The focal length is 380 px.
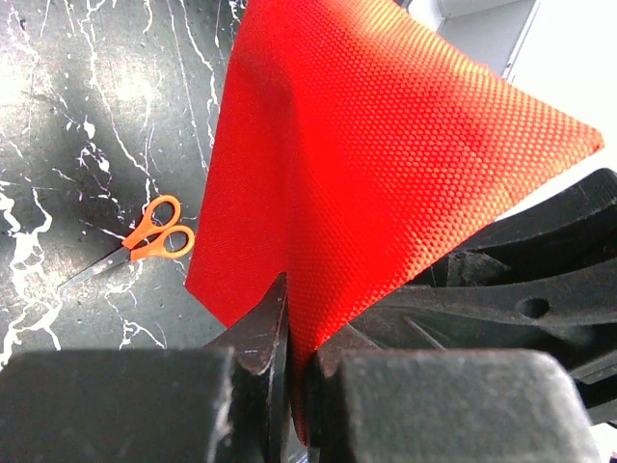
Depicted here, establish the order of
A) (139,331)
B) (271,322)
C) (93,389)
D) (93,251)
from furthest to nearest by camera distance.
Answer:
(139,331) > (93,251) > (271,322) > (93,389)

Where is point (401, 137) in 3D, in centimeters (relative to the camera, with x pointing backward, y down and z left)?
(-7.9, -2.0, -2.1)

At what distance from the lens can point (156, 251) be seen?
26.3 cm

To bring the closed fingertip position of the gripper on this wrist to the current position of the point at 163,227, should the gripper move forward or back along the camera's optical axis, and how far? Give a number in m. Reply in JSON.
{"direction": "forward", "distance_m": 0.114}

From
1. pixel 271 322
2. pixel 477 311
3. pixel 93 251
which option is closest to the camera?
pixel 271 322

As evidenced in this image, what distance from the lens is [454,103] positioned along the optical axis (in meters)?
0.077

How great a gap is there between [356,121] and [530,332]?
107mm

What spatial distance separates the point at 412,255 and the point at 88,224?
0.221 m

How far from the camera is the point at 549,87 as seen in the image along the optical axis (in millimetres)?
634

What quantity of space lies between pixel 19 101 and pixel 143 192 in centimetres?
8.1

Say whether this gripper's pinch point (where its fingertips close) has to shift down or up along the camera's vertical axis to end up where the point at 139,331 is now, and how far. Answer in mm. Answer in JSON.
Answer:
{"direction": "down", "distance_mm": 49}

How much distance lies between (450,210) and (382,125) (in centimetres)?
2.5

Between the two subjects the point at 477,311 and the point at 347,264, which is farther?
the point at 477,311

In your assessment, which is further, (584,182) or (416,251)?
(584,182)

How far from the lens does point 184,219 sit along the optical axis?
27.6 centimetres

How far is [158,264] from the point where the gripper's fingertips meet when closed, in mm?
154

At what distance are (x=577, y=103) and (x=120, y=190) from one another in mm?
709

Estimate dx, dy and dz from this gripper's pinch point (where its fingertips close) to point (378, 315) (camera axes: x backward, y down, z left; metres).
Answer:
(-0.006, 0.015, -0.033)

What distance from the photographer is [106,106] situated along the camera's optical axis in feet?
0.749

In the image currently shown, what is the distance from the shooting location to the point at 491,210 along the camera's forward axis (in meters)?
0.071

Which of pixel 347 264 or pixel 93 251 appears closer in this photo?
pixel 347 264

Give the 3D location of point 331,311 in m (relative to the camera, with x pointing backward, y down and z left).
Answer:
(-0.077, 0.016, -0.006)

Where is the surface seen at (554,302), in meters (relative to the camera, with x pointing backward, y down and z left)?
(-0.121, 0.022, -0.082)

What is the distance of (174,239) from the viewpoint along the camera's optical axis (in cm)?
27.2

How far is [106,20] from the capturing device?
0.726 feet

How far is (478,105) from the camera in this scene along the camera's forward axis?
0.075 meters

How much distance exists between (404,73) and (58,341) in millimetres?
246
